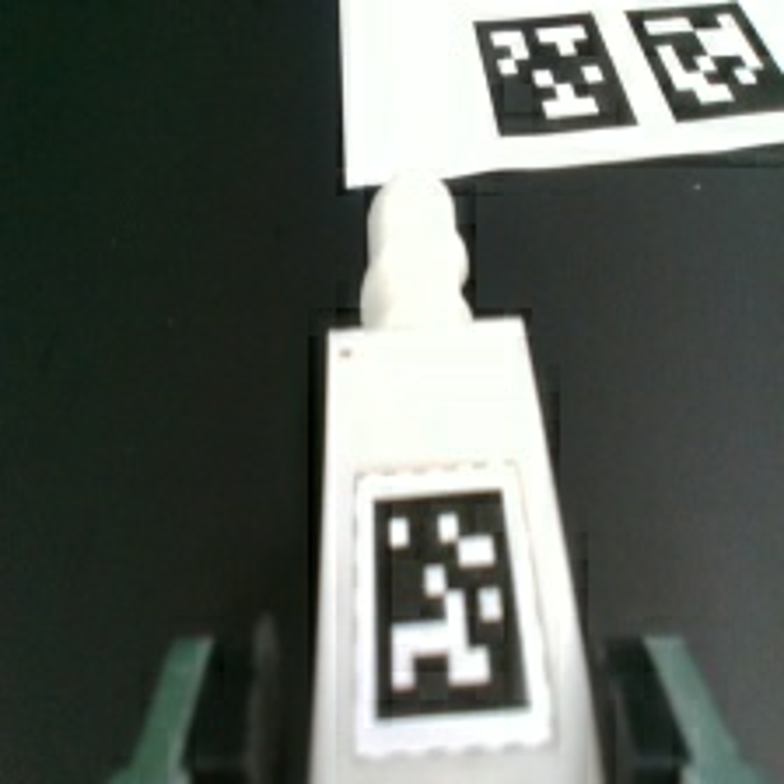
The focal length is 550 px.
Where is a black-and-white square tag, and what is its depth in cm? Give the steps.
Location: (551, 75)
Endpoints: (488, 79), (613, 69)
Size in the image = √((613 − 488)² + (79 − 69)²) = 125 px
Actual size ≈ 4.7 cm
Depth = focal length × actual size / size in the image = 550 × 4.7 / 125 = 20.7 cm
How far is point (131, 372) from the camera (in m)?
0.145
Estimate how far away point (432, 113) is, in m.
0.195
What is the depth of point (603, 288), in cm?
15.7
